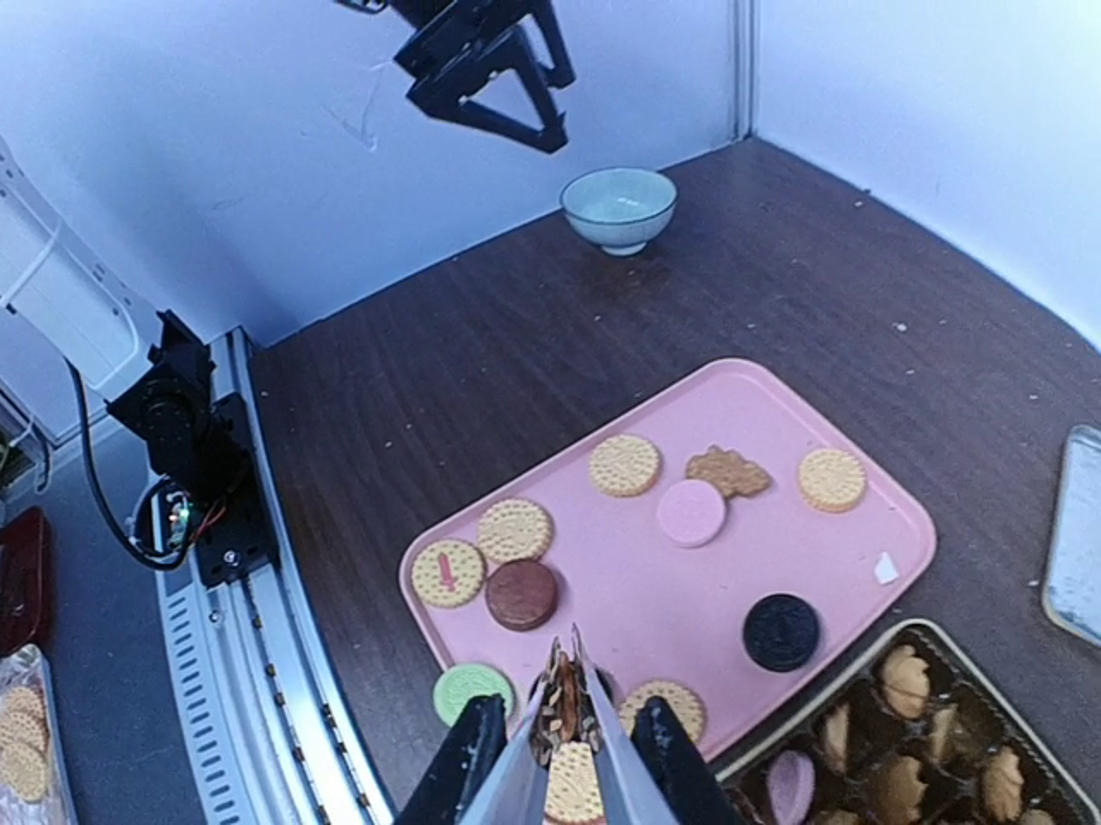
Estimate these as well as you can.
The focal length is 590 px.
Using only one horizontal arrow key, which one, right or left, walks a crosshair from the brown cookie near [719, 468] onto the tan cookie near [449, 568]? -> left
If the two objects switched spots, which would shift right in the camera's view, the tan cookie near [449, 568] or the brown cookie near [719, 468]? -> the tan cookie
